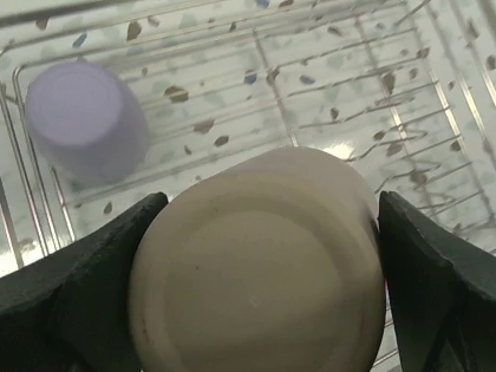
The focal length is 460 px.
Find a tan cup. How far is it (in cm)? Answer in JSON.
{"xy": [259, 299], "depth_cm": 10.3}
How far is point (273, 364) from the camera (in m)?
0.102
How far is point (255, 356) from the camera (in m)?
0.102
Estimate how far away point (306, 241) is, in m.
0.104
